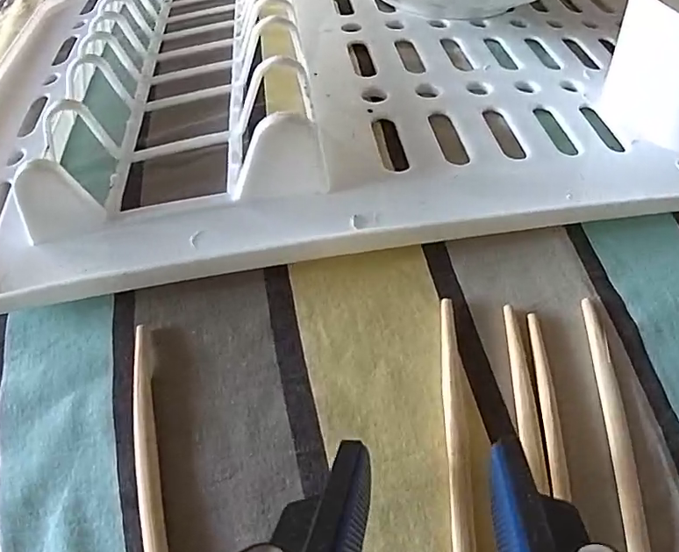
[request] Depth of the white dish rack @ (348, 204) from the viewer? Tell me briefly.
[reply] 6.8 inches.
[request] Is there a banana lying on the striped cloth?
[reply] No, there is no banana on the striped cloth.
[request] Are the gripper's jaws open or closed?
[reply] The gripper's jaws are open.
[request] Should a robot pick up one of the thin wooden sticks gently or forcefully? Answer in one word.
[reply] Gently
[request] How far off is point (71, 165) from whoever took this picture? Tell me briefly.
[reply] 7.7 inches, roughly.
